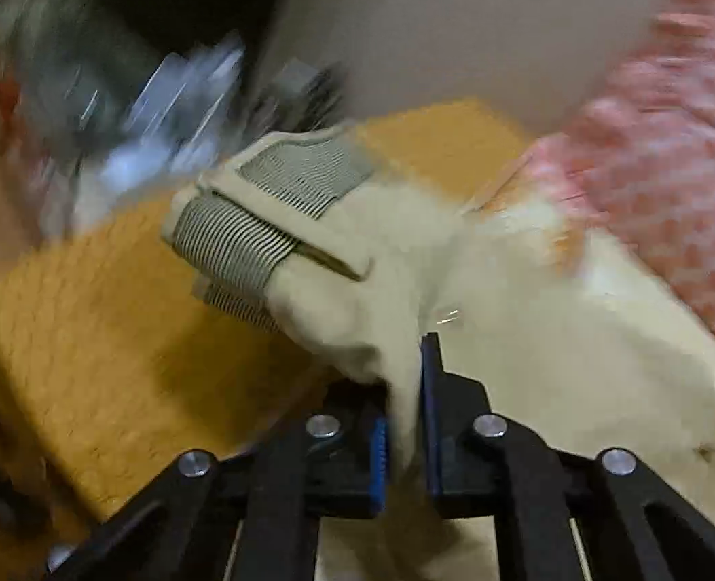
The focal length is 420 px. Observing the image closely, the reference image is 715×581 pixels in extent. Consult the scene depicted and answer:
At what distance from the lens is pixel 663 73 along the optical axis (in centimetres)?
35.0

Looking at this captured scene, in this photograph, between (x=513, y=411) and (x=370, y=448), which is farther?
(x=513, y=411)

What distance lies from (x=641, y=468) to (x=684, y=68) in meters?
0.51

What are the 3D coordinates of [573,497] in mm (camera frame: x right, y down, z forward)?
(38, 40, 63)

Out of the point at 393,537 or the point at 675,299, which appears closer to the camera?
the point at 393,537

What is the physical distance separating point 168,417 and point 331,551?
7.0 cm

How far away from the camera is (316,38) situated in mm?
643

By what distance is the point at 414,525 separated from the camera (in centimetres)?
11.8

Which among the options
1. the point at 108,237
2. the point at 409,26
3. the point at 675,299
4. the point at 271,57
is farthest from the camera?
the point at 271,57

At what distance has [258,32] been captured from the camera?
1.660 ft

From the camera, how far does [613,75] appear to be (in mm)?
419

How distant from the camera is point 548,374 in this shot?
0.19 meters

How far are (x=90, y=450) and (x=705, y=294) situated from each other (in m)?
0.54

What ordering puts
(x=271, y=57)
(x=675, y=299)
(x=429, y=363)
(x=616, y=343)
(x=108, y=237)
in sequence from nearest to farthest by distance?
1. (x=429, y=363)
2. (x=108, y=237)
3. (x=616, y=343)
4. (x=675, y=299)
5. (x=271, y=57)

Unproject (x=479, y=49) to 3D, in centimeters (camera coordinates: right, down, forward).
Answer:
(17.0, -34.7, 51.0)

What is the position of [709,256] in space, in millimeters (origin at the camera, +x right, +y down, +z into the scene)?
(388, -27, 339)

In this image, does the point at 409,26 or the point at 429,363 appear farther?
the point at 409,26

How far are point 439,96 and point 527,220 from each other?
345 millimetres

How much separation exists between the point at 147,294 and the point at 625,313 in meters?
0.34

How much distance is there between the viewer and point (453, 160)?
1.149 feet

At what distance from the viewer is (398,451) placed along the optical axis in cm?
9.1

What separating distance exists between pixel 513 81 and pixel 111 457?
607 millimetres

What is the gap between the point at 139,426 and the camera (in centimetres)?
12.5
